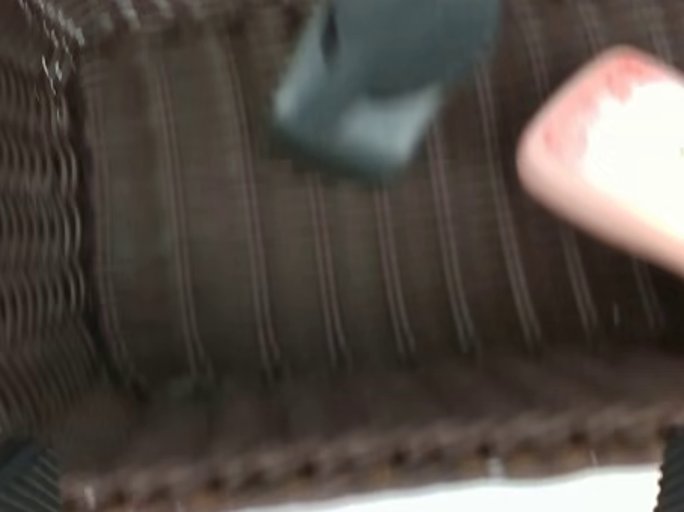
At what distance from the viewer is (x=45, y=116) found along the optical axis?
0.951ft

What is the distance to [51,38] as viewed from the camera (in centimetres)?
29.1

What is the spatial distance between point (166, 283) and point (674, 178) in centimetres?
15.9

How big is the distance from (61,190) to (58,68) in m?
0.042

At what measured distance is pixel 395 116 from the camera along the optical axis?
7.67 inches

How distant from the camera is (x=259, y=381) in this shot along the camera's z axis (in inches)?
11.52

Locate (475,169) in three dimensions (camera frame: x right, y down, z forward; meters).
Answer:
(0.045, -0.029, 0.306)

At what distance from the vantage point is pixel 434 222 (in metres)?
0.303

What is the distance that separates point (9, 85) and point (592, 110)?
0.172 m

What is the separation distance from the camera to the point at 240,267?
300 mm

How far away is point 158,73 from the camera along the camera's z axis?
0.309m

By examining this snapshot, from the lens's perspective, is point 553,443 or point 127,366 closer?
point 553,443

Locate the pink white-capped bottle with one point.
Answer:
(674, 181)

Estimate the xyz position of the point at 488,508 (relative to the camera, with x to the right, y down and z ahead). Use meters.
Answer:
(0.048, 0.082, 0.302)

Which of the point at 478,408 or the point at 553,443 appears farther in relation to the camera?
the point at 478,408

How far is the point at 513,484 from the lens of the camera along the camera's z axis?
0.672 feet

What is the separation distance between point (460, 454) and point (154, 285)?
0.434 feet

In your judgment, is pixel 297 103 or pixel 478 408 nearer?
pixel 297 103
